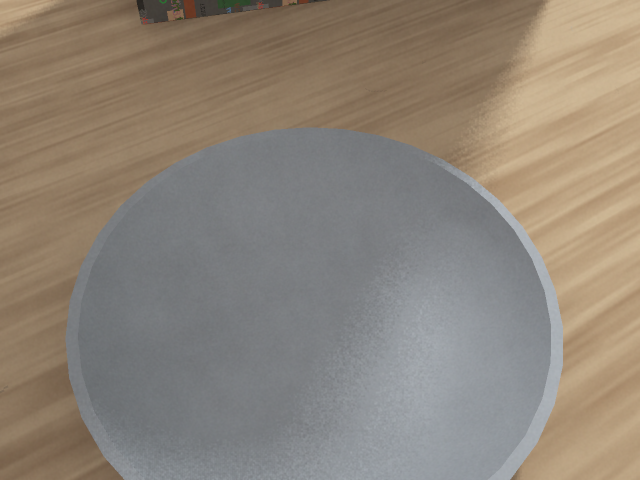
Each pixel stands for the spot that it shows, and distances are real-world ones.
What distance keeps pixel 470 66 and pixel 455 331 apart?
0.13 meters

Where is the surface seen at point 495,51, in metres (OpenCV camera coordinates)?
(0.074, -0.079, 0.280)

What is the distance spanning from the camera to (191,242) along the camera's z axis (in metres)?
0.20

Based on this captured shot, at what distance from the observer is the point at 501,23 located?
0.959 feet

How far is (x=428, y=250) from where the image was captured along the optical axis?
20.6 cm

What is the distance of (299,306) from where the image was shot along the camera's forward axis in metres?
0.20

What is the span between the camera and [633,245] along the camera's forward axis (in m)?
0.22

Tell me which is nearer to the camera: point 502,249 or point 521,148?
point 502,249

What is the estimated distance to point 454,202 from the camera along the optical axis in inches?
8.03

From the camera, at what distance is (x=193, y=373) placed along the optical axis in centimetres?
18.2

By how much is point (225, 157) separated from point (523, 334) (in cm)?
10.3

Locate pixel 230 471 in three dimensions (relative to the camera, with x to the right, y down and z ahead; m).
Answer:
(-0.022, 0.056, 0.162)

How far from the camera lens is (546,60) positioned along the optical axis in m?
0.28

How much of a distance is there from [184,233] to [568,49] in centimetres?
18.5

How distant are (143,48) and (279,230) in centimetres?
11.5

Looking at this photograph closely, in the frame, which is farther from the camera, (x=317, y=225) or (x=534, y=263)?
(x=317, y=225)

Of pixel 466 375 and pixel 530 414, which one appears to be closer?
pixel 530 414
